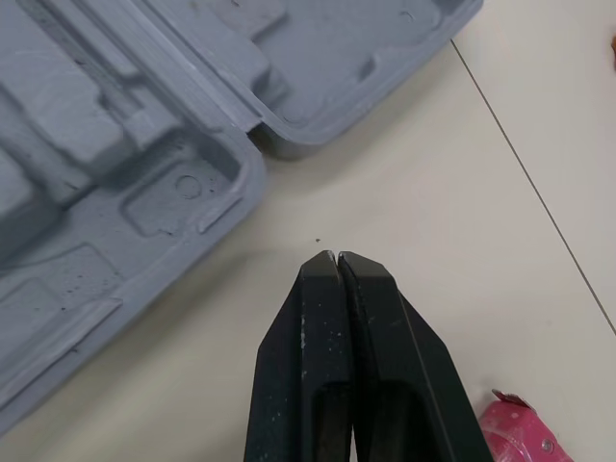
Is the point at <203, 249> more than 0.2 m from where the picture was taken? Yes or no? no
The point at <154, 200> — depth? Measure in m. 0.118 m
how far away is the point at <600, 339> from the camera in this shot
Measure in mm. 156 mm
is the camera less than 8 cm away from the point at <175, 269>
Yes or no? no
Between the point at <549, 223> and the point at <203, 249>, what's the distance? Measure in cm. 14.7 cm
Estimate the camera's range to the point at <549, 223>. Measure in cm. 16.4 cm
